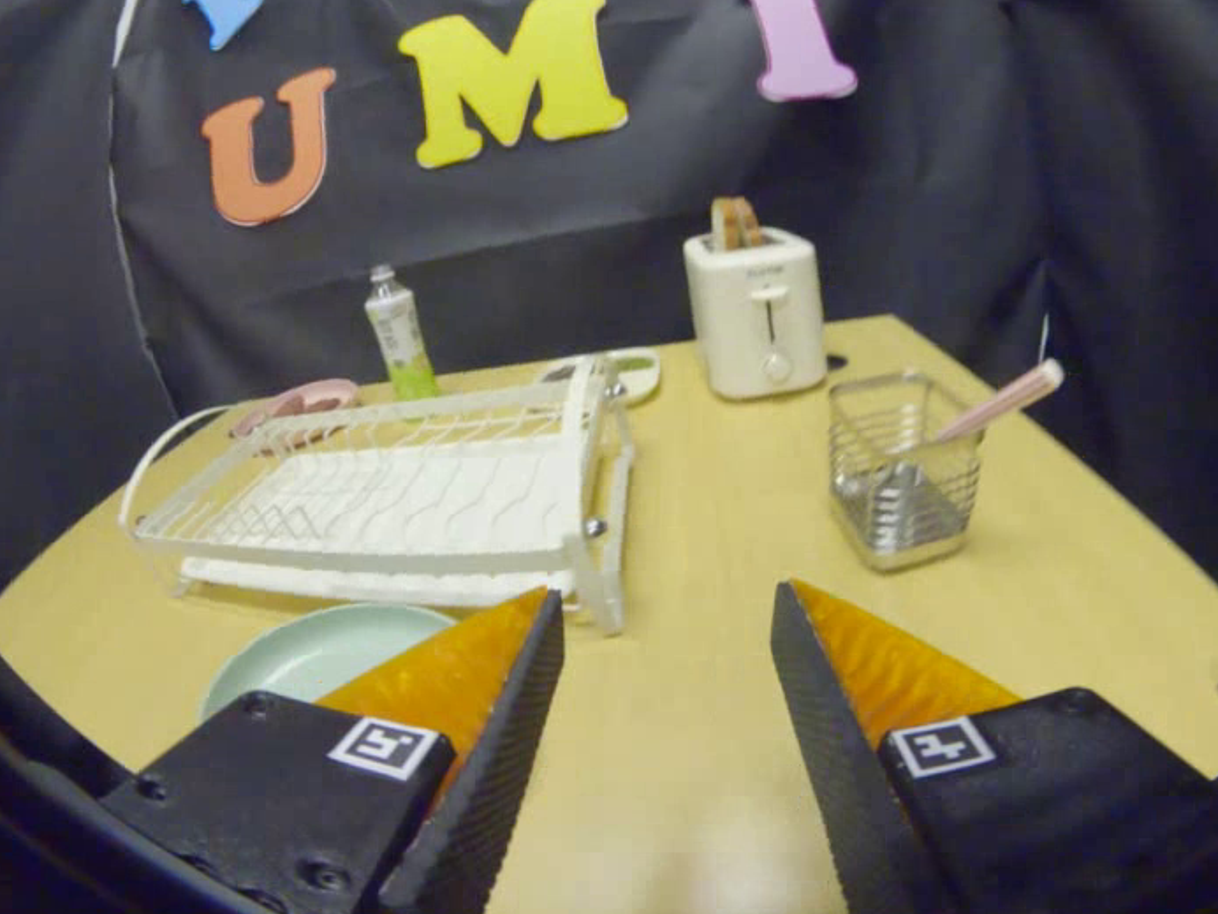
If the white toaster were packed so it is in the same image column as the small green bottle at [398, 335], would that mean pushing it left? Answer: Yes.
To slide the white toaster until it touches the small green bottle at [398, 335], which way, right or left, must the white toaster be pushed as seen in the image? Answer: Left.
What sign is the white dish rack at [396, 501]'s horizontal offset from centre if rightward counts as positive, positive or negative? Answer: Negative.
